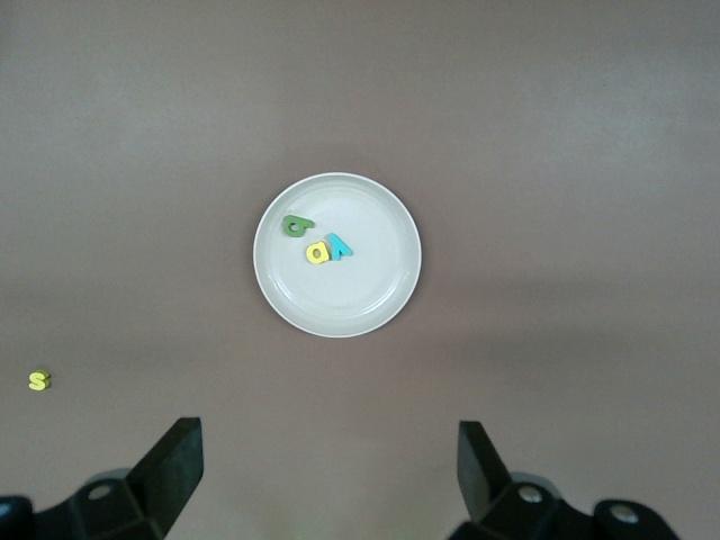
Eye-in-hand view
<question>If I'm looking through this camera, how far away is the beige plate at 350,297?</question>
<answer>0.545 m.</answer>
<question>What's the distance from my viewpoint to the spot at 501,281?</question>
<answer>0.548 m.</answer>
<question>The spot at 687,498 — depth?</question>
<answer>0.613 m.</answer>
<question>Need depth of the spot at 66,307 from the camera.</question>
<answer>0.547 m.</answer>
<question>How far is the beige plate at 350,297 to the spot at 501,281?</question>
<answer>0.191 m.</answer>
<question>How far is the spot at 213,209 from where the picture was taken?</question>
<answer>0.526 m.</answer>
